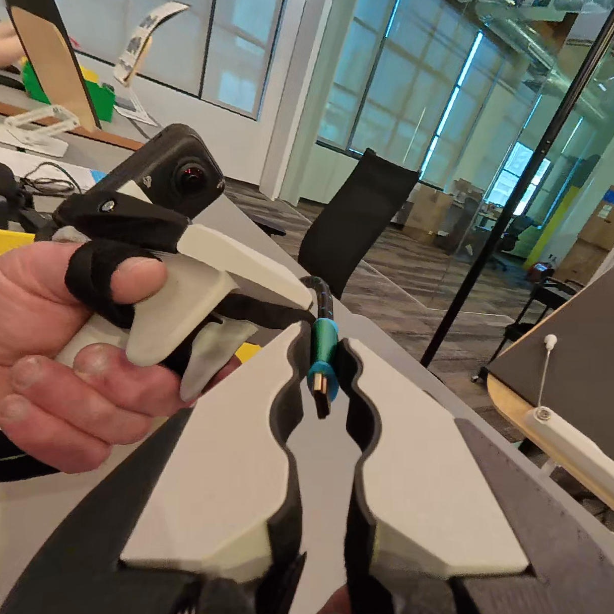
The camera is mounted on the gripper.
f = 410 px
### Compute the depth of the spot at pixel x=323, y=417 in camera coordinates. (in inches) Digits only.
5.2

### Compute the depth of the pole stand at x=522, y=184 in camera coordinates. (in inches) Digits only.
68.2

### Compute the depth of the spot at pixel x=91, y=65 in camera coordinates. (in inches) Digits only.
175.4

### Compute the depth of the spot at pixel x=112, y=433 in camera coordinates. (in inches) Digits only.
7.0

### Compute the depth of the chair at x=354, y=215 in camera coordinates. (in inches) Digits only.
54.9

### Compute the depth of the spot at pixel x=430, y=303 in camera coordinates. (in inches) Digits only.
147.8

